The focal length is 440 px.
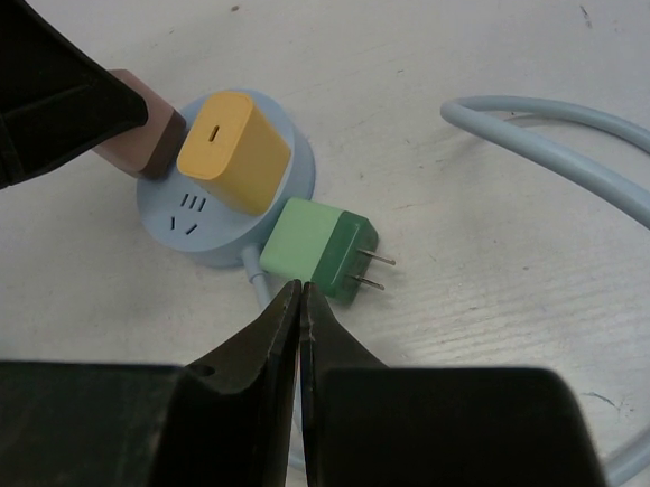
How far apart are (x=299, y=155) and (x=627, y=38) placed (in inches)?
6.71

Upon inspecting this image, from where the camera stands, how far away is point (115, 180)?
0.301 m

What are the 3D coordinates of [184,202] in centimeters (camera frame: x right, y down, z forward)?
(-7.6, -2.2, 23.7)

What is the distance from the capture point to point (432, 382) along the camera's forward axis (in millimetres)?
34

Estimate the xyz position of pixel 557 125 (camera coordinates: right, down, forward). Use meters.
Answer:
(0.112, -0.057, 0.211)

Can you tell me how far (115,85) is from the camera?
202mm

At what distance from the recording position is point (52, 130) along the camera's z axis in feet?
0.586

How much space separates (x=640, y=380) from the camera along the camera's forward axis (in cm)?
16.7

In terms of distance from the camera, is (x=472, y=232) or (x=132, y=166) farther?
(x=132, y=166)

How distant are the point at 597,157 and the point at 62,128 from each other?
237 millimetres

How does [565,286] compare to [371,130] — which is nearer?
[565,286]

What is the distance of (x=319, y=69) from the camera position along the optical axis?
273mm

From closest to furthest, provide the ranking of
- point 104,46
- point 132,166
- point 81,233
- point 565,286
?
point 565,286 < point 132,166 < point 81,233 < point 104,46

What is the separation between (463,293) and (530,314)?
0.095ft

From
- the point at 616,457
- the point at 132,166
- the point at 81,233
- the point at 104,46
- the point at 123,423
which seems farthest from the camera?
the point at 104,46

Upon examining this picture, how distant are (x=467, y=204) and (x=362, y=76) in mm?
104

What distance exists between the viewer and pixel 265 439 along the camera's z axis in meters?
0.061

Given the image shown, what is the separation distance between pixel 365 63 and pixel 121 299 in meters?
0.206

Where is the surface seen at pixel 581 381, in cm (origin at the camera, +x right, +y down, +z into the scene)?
(10.2, 5.5, 17.3)

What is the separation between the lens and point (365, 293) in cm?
21.5

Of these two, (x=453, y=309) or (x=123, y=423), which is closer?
(x=123, y=423)

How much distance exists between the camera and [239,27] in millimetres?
311

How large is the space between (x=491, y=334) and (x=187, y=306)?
0.527 feet
